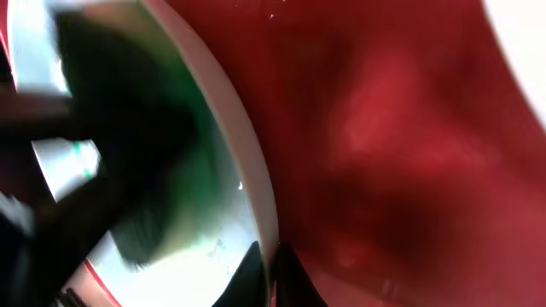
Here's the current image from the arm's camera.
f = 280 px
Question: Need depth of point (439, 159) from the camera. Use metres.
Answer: Roughly 0.063 metres

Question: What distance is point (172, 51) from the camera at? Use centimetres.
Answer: Roughly 9.5 centimetres

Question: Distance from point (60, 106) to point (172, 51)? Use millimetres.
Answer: Roughly 38 millimetres

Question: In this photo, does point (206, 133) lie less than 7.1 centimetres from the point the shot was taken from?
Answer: No

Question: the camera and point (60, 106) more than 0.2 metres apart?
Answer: No

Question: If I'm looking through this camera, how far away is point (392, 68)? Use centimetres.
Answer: Roughly 6.3 centimetres

